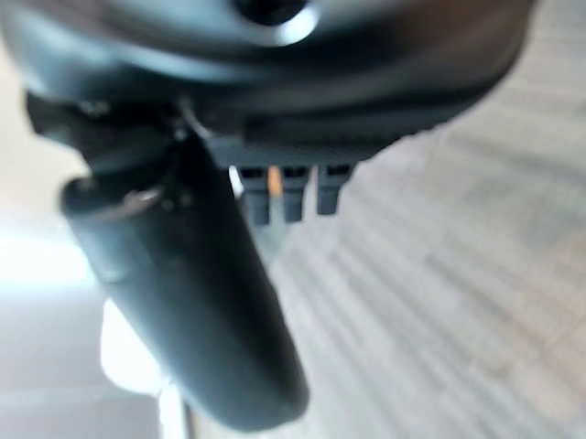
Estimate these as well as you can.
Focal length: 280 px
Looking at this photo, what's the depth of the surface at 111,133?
6.4 centimetres
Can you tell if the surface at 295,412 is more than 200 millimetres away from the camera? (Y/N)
N
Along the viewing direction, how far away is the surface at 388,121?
6.8 centimetres
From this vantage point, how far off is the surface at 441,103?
6.6 centimetres
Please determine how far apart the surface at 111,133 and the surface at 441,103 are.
7.8 centimetres
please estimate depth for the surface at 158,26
4.9 centimetres
